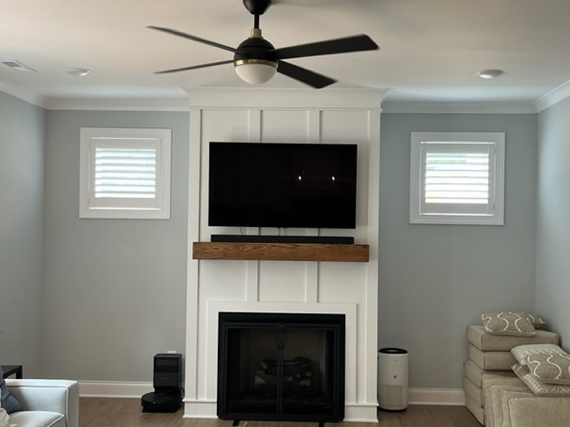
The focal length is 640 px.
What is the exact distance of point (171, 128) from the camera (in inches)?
229

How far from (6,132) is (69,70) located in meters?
0.90

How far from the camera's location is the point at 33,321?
5.66 m

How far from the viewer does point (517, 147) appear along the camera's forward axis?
566 centimetres

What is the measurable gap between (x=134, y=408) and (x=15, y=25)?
10.8 feet

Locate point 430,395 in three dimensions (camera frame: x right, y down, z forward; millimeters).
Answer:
(1281, 1605, 5648)

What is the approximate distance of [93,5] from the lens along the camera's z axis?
3.15m

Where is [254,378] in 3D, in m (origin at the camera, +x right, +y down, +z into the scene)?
(-0.25, 1.33, 5.18)

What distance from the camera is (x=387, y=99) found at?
5492mm

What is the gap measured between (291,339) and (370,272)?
835mm

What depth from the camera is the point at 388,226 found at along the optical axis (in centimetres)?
572

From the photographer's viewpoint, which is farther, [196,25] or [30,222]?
[30,222]

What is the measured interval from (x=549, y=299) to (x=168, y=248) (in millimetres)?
3287

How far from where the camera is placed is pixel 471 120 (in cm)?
570

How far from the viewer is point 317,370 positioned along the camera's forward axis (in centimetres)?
519

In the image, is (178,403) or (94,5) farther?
(178,403)

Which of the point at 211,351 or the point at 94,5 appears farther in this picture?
the point at 211,351

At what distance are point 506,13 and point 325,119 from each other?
2.15m

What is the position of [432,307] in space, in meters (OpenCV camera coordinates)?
(1.30, 0.84, 5.69)

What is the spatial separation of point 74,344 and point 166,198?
1.57m

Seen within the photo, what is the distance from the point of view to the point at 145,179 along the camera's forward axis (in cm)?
578
